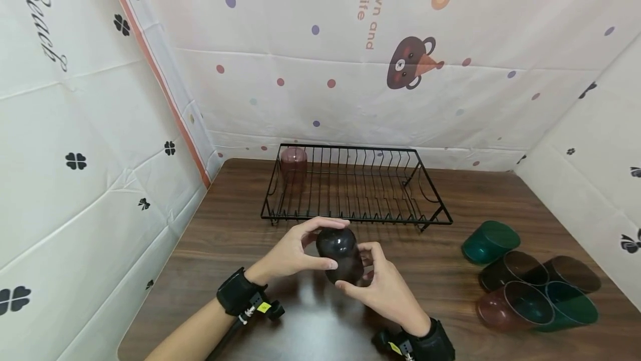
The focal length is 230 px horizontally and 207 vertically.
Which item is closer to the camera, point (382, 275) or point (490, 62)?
point (382, 275)

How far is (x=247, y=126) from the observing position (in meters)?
0.671

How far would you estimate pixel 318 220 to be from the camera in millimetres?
396

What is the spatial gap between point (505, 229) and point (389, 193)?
264mm

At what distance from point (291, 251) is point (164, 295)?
301 mm

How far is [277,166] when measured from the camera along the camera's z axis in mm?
630

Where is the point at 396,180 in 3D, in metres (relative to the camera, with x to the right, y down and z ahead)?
(0.226, 0.005, 0.680)

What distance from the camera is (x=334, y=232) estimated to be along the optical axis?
393mm

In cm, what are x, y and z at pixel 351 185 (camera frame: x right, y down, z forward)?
(9.1, 2.0, 66.0)

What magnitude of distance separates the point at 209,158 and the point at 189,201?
0.162 m

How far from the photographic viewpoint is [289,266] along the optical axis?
368mm

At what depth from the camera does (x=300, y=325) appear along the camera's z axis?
0.434 m

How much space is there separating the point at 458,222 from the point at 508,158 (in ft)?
1.077

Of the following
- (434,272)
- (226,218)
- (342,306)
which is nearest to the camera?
(342,306)

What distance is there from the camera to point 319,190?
26.13 inches

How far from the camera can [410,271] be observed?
20.38 inches

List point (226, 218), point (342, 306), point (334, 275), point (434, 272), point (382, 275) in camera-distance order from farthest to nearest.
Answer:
point (226, 218), point (434, 272), point (342, 306), point (334, 275), point (382, 275)

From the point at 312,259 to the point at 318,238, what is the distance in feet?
0.149

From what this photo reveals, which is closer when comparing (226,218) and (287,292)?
(287,292)

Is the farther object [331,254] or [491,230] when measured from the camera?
[491,230]

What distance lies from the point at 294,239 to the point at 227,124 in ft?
1.512

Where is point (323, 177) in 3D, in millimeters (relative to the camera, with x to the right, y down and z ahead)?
(13, -5, 691)

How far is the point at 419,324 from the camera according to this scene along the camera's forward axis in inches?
13.41
